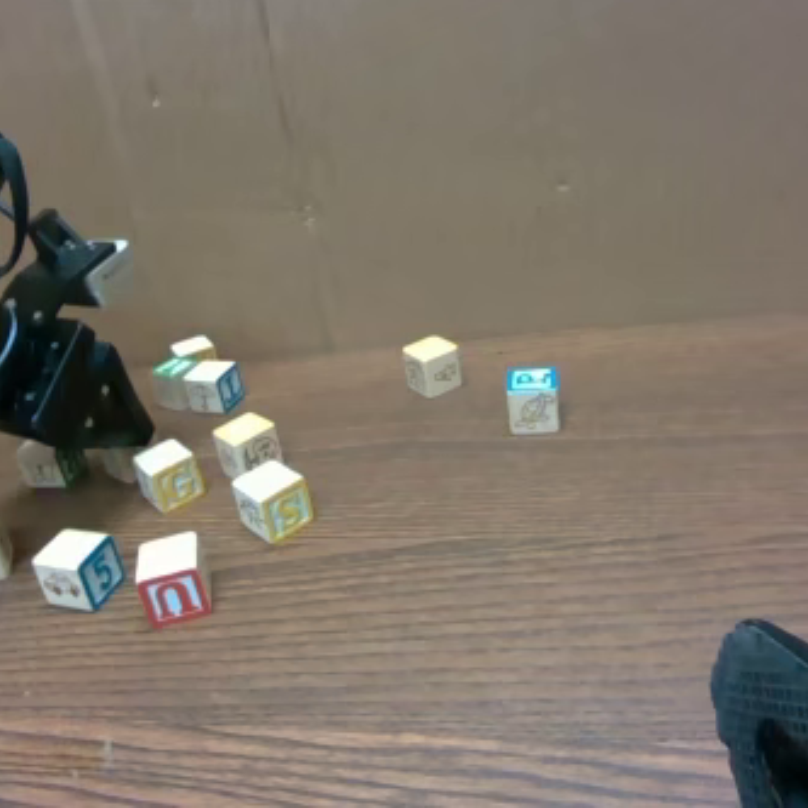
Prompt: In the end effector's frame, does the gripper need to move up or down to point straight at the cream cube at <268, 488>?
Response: down

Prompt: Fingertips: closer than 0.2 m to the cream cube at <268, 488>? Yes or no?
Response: no

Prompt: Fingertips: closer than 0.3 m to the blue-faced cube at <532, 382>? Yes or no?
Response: no

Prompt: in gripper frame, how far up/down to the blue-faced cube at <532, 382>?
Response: down by 0.136 m

